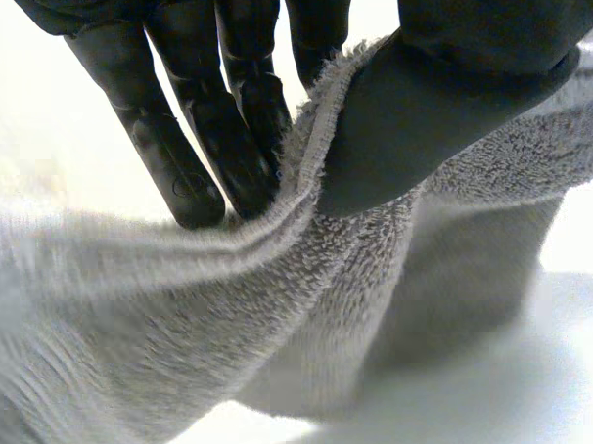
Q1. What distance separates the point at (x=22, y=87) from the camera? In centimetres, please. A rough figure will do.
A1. around 56 centimetres

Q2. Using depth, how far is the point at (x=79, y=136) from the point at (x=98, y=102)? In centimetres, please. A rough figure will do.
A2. around 6 centimetres

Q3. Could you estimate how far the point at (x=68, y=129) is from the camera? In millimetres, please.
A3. around 575 millimetres

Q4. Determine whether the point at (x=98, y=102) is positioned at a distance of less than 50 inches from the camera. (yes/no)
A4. yes

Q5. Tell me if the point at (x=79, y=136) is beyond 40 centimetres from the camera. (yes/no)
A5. yes

